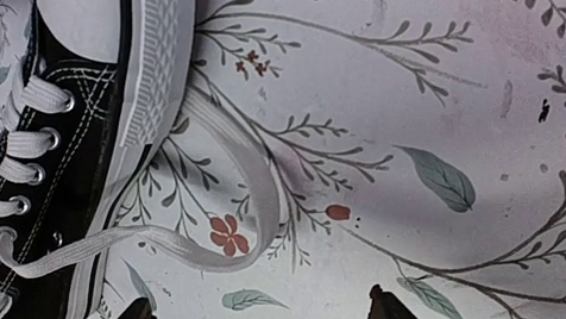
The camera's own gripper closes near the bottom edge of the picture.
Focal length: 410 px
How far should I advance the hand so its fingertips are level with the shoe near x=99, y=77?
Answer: 5.7 cm.
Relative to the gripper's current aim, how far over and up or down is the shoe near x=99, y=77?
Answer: Adjust 5.4 cm to the left and 4.2 cm up.
